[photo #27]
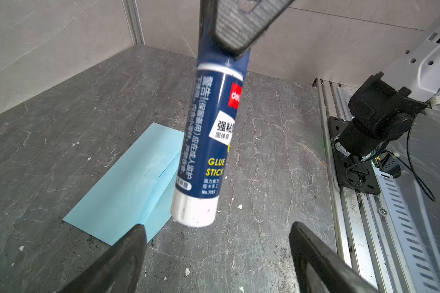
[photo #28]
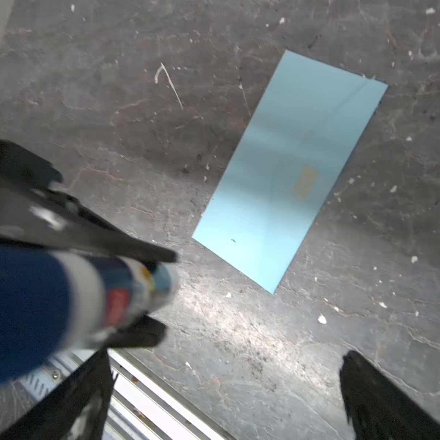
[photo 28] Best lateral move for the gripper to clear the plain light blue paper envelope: left.
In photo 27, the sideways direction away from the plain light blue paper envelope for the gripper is right.
